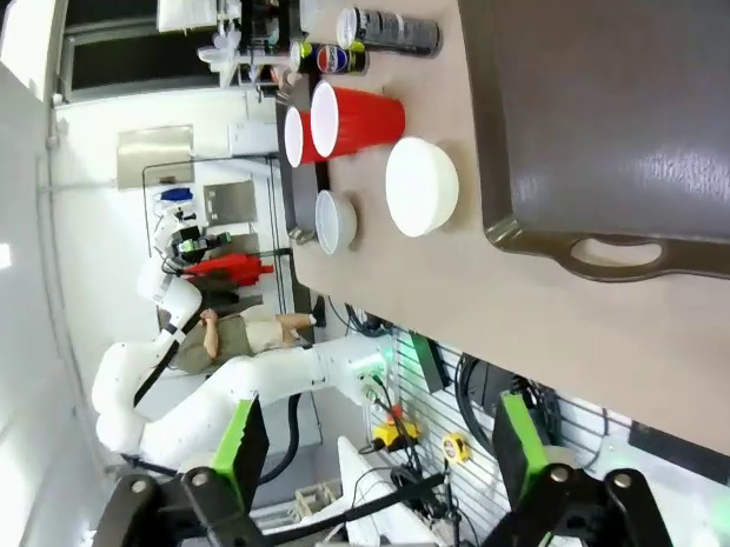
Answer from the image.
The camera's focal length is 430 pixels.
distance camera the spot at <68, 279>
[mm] 3500 mm
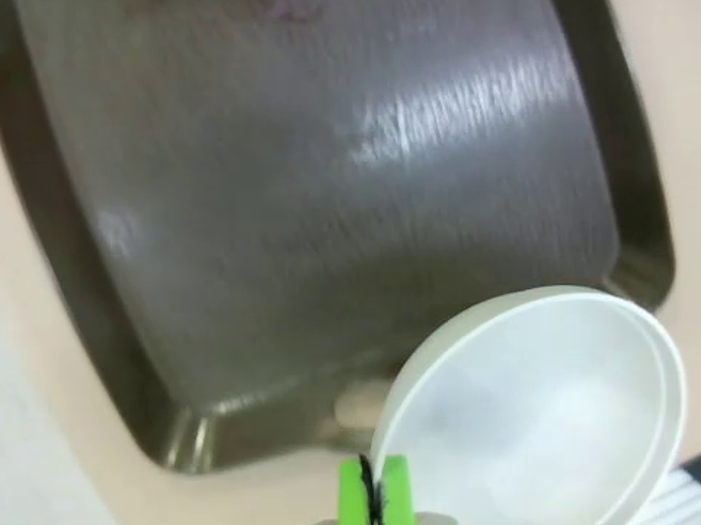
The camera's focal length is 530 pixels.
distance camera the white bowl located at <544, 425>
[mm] 163 mm
